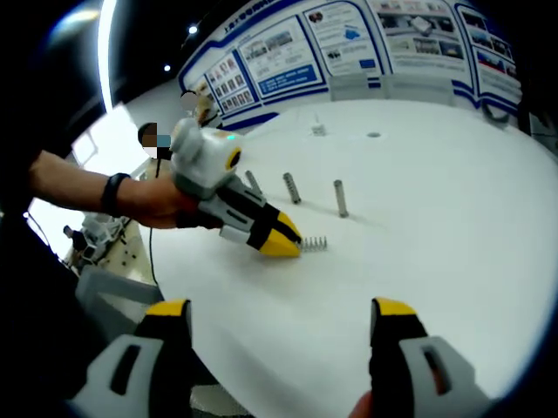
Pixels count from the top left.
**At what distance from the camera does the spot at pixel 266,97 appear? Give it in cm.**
242.5

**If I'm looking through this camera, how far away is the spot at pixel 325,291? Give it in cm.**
18.6

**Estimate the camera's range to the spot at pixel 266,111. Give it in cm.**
265.5

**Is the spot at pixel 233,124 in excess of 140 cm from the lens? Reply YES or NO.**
YES

